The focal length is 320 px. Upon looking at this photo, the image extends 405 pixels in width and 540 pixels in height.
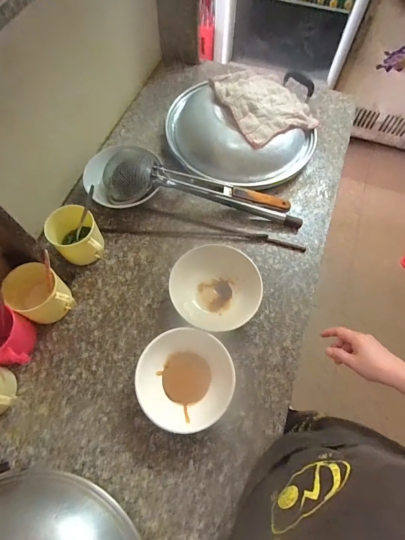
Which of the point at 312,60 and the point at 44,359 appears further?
the point at 312,60

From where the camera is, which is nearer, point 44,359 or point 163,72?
point 44,359

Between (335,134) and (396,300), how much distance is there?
1079 mm

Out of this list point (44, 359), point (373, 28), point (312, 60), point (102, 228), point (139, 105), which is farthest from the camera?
point (312, 60)

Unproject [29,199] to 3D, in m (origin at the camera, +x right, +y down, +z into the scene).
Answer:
(-0.459, -0.187, 0.837)

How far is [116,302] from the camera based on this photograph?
0.684 m

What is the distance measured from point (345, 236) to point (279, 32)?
1.136 metres

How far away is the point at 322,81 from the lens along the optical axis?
5.646 ft

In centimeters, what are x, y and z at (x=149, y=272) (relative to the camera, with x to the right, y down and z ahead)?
(-12.0, 0.5, 71.2)

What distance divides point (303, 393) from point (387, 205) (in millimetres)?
1121

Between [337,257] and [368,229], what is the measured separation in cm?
22.6

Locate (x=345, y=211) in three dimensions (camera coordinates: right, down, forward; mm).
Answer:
(769, -314, 1698)

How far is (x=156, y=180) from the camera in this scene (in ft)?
2.414

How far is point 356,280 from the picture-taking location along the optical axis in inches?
65.13

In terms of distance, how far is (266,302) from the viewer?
2.244ft

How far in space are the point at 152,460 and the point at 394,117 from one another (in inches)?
81.92

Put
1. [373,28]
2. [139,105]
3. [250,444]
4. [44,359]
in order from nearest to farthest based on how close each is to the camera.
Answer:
[250,444]
[44,359]
[139,105]
[373,28]

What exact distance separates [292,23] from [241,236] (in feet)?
4.981

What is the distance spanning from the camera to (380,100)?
175.8 cm

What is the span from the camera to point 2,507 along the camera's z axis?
485mm

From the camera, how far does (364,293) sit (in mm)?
1644

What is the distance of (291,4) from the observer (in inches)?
61.81

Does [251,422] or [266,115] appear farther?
[266,115]
